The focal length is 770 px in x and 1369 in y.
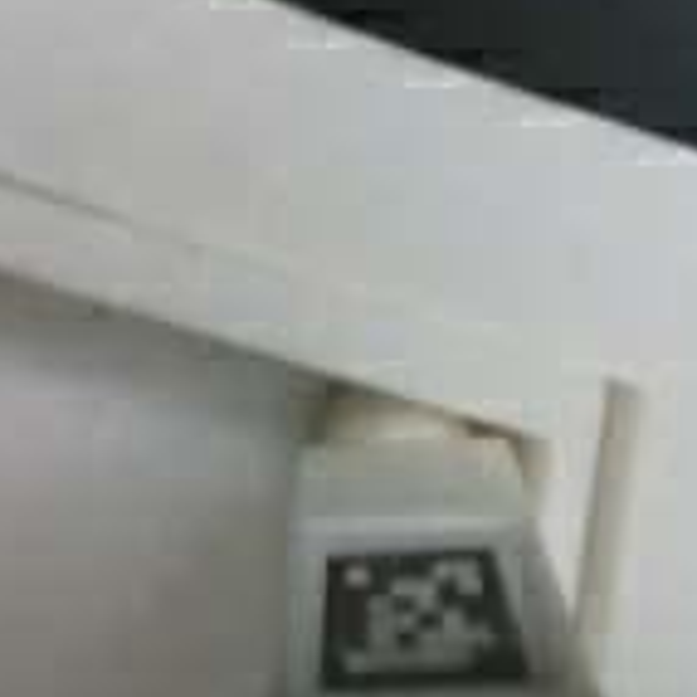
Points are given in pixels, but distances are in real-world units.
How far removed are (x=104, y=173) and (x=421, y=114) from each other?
0.043 metres

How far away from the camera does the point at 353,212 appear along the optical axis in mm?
106

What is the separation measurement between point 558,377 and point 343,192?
1.34 inches

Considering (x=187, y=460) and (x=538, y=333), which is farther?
(x=187, y=460)

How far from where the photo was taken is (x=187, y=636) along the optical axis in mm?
141

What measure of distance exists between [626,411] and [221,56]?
0.063 m

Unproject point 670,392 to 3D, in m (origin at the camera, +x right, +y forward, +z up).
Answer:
(0.046, 0.109, -0.004)

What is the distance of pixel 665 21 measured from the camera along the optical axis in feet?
0.430

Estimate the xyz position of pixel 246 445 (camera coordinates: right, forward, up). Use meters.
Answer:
(-0.018, 0.136, -0.010)

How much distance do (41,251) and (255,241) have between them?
2.9 cm

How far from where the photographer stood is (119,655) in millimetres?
141

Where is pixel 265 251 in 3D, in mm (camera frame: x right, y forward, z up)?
(-11, 107, 8)

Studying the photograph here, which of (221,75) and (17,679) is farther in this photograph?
(17,679)

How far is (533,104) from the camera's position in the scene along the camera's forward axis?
105mm

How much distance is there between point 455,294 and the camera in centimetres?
10.8

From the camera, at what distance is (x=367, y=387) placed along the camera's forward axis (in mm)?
110

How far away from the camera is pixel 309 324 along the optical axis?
10.8cm

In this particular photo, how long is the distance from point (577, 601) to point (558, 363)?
0.070ft

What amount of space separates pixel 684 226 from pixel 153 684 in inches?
3.95

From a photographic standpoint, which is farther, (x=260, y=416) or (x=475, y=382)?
(x=260, y=416)

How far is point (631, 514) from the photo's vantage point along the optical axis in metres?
0.111
